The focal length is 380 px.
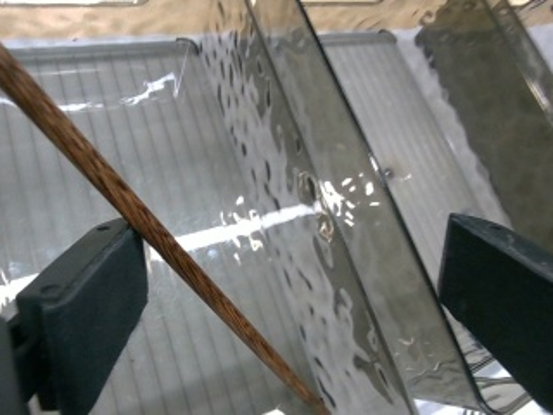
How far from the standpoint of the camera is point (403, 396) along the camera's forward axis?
14.3cm

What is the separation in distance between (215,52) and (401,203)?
165 mm

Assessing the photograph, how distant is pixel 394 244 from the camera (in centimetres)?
17.4

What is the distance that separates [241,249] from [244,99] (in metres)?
0.086

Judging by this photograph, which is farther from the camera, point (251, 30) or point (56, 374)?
point (251, 30)

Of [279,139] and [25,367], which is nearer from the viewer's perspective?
[25,367]

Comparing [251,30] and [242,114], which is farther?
[242,114]

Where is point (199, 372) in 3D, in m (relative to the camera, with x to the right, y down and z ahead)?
(-0.039, 0.084, 0.189)

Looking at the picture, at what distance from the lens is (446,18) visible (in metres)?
0.311

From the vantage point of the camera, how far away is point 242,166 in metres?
0.234

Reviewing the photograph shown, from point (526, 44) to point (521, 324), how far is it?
26.2 cm

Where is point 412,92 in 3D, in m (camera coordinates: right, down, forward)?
(0.114, -0.097, 0.320)

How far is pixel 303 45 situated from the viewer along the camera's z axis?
197 mm

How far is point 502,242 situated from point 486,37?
0.262 m

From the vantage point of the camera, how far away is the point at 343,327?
170 mm

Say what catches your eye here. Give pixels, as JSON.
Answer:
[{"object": "brown chopstick", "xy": [113, 185]}]

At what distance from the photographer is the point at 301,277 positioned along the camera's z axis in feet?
0.643

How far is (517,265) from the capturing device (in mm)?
76
